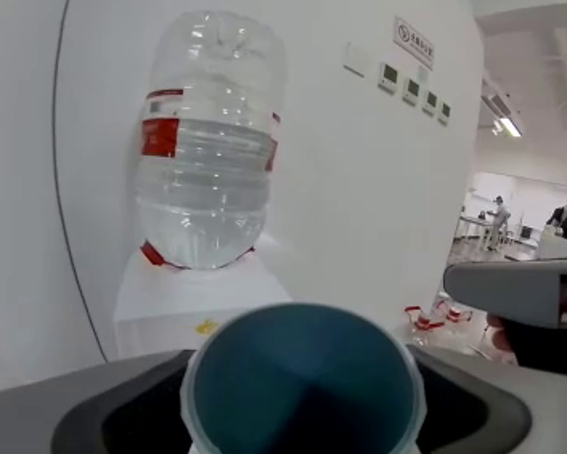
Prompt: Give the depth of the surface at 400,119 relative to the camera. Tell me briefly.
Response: Somewhere near 0.815 m.

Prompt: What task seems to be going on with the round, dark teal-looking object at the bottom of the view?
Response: The gripper seems to be holding a cup-like object near a water dispenser, perhaps to get some water.

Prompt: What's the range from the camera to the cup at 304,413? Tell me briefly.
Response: Roughly 0.104 m.

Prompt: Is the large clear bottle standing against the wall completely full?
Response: No, its upper part is empty.

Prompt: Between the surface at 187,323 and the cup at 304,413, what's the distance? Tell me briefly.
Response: Close to 0.300 m.

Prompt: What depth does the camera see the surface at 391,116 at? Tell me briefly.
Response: I'd say 0.790 m.

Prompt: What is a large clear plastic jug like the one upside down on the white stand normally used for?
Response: It is normally used to supply drinking water through a dispenser.

